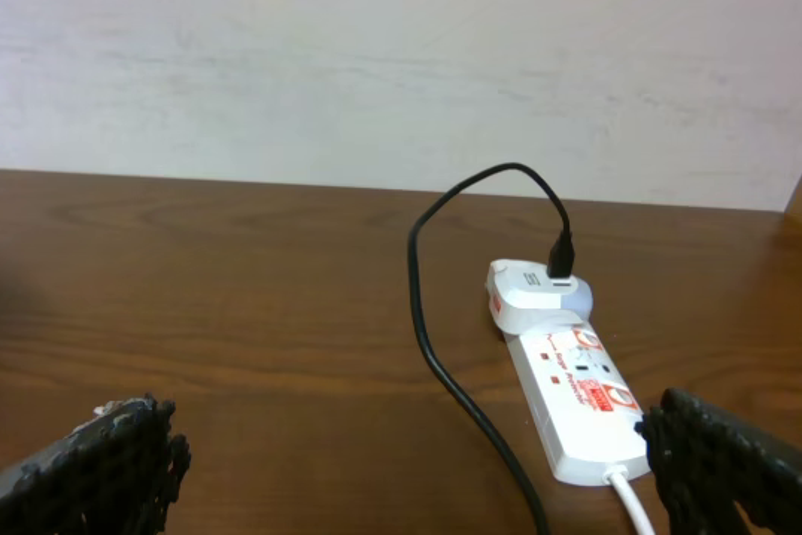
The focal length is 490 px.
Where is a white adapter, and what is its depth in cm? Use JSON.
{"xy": [583, 403], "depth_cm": 29.6}
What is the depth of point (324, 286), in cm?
42.6
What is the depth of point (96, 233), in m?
0.482
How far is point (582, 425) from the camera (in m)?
0.281
